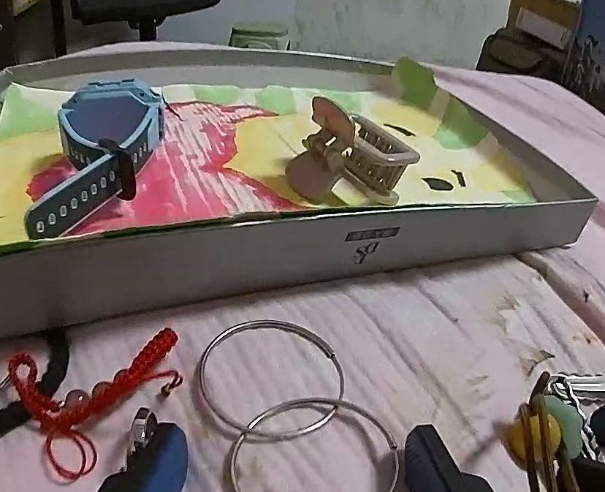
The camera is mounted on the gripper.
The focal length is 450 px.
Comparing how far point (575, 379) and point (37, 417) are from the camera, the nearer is point (37, 417).
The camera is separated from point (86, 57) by 290 mm.
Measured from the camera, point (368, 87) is 397 mm away.
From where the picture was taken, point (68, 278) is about 120 mm away.
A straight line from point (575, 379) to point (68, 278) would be 190 mm long.
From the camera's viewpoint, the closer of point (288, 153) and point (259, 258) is point (259, 258).
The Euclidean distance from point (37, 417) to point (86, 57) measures 283 mm.
